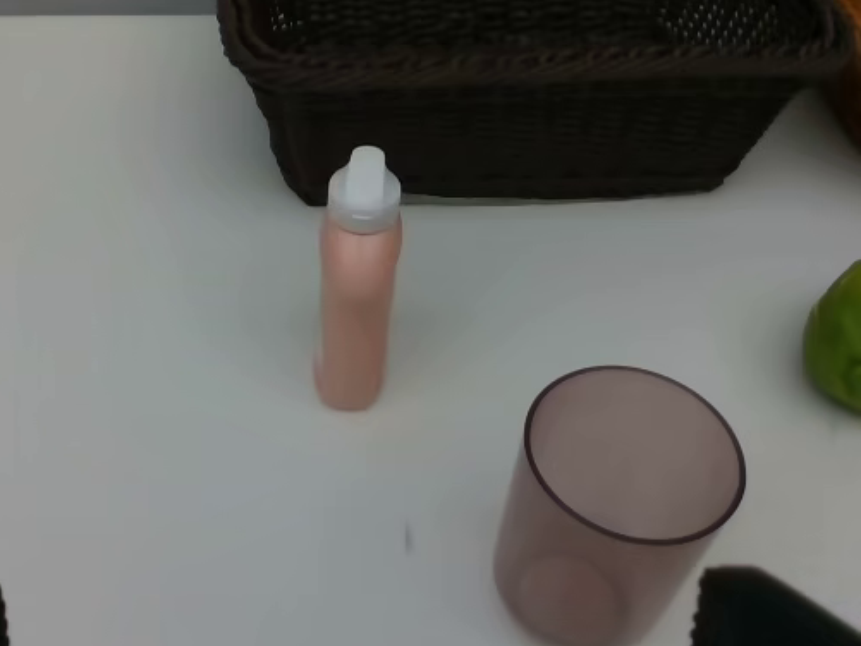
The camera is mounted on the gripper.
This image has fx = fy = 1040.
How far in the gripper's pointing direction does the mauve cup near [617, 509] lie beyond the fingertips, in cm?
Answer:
About 24.3cm.
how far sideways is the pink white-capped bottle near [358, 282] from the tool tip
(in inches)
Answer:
Close to 0.5in to the right.
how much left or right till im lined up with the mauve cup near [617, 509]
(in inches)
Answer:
That's 4.4in to the right.
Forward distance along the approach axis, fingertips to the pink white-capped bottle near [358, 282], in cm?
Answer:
About 28.6cm.
